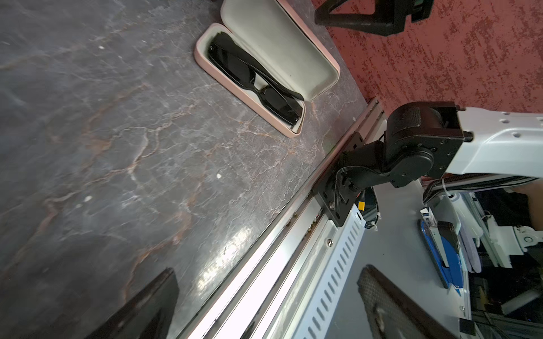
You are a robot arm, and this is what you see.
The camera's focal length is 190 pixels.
Query: What two moves in the plane perpendicular to the gripper's axis would put the TCP in line with the pale pink case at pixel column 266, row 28?
1. left: 0 cm, then down: 13 cm 2. left: 0 cm, then up: 13 cm
Result: 2
Query: how far do I still have to push forward to be even with the pale pink case
1. 13 cm 2. 24 cm
Result: 2
